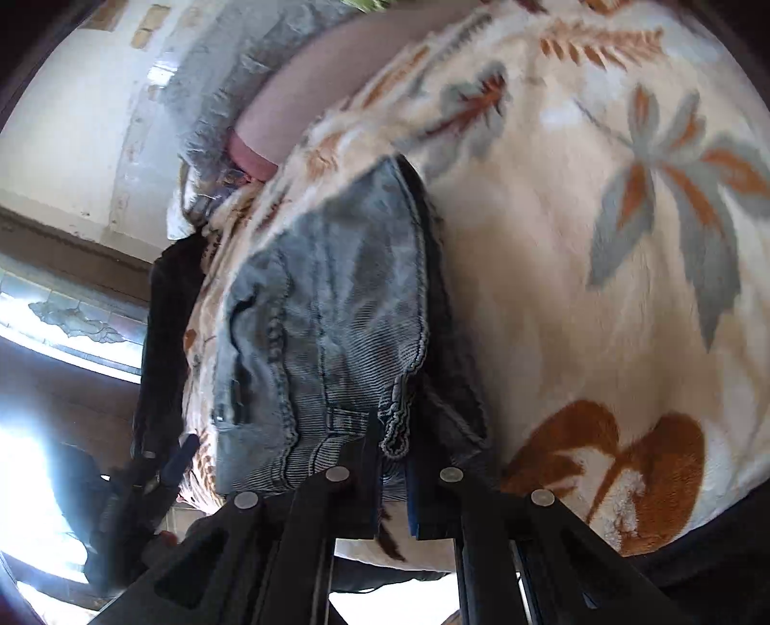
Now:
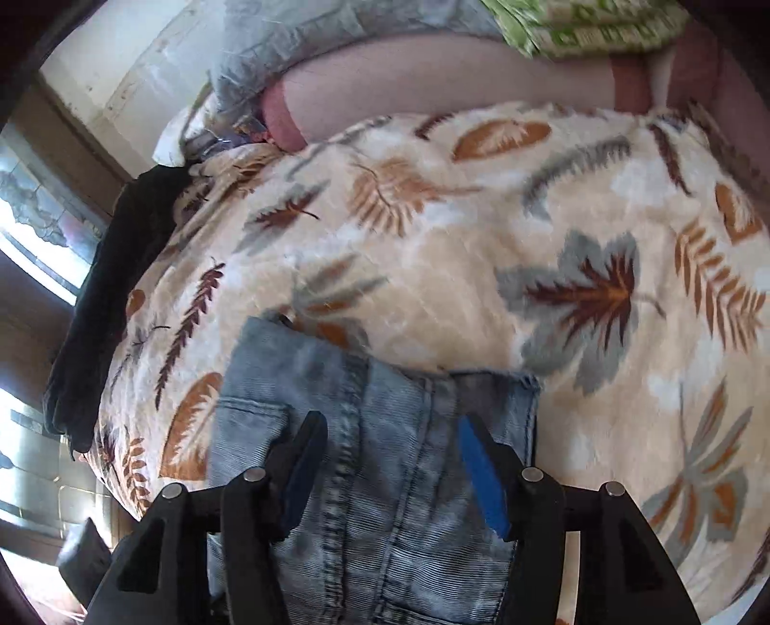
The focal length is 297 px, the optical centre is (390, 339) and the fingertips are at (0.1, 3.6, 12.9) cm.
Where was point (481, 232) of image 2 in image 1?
[378, 130]
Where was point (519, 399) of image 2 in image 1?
[383, 169]
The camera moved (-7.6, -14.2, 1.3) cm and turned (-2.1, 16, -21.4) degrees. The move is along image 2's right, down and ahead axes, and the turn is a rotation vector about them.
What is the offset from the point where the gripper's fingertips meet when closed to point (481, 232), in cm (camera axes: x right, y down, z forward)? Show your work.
Match in image 1: (378, 130)
Lens distortion: too large to triangulate
Depth: about 22.7 cm
Right of the camera: about 7.6 cm
Down from the camera: about -8.9 cm
Offset = (right, down, depth) - fingertips = (7.6, -8.9, 22.7) - (0.1, 3.6, 12.9) = (7.5, -12.5, 9.8) cm
Between the fingers? no
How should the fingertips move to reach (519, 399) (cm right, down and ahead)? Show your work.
Match in image 1: (383, 169)
Lens distortion: too large to triangulate
Depth: about 14.7 cm
Right of the camera: about 6.9 cm
Down from the camera: about 3.2 cm
Offset = (right, down, depth) - fingertips = (6.9, 3.2, 14.7) - (0.1, 3.6, 12.9) = (6.8, -0.4, 1.8) cm
Between the fingers? no
